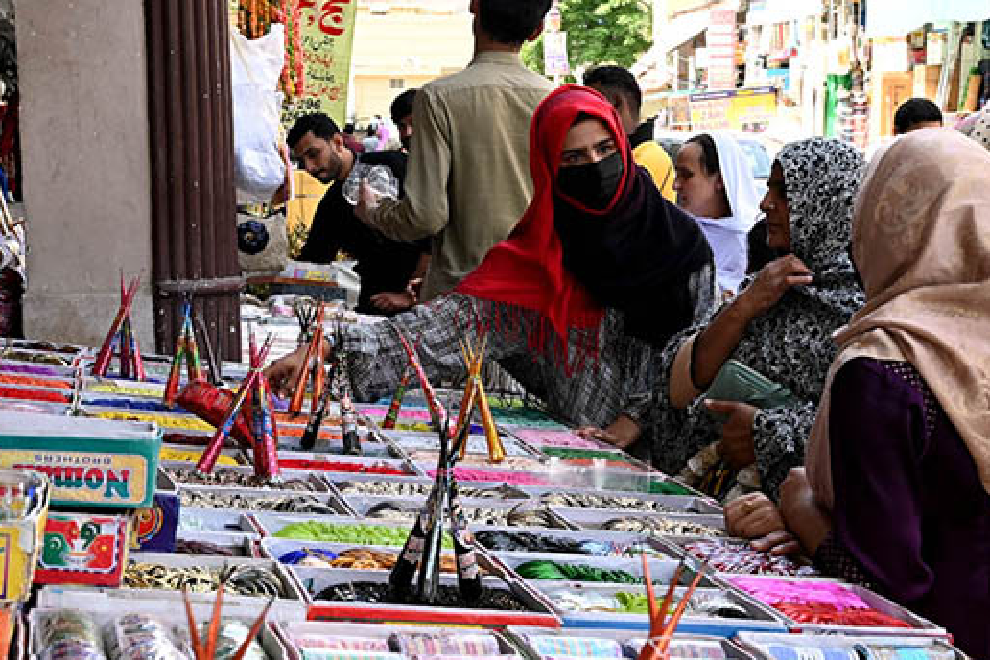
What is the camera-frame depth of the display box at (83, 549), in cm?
239.6
